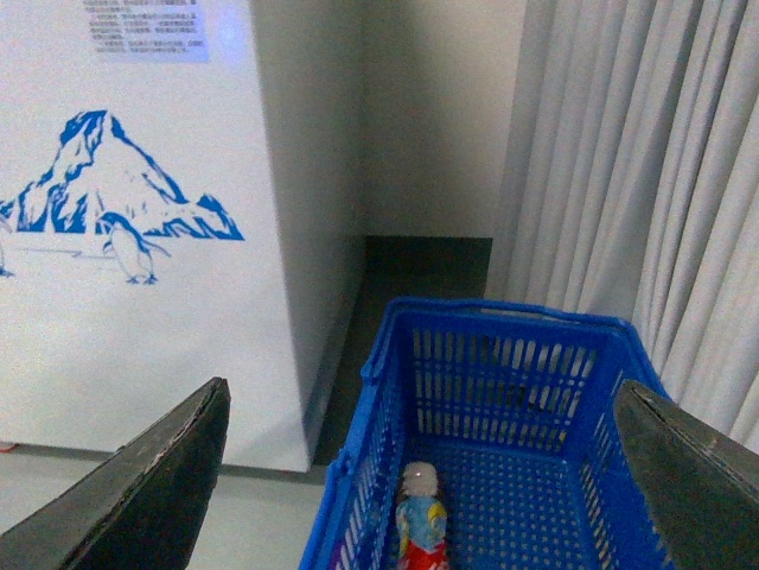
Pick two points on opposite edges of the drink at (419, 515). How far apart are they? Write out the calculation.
Physical span ≈ 6.4 cm
Opposite edges: (396, 516), (446, 515)
Apparent span = √((446 - 396)² + (516 - 515)²) = 50 px
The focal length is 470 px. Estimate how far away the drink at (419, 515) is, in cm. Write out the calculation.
Depth = focal length · physical span / apparent span = 470 · 6.4 / 50 = 60.2 cm
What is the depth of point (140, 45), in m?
0.36
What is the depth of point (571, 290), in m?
0.70
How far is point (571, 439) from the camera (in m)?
0.69
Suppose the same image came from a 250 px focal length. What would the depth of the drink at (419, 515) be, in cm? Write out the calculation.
Depth = focal length · physical span / apparent span = 250 · 6.4 / 50 = 32.0 cm
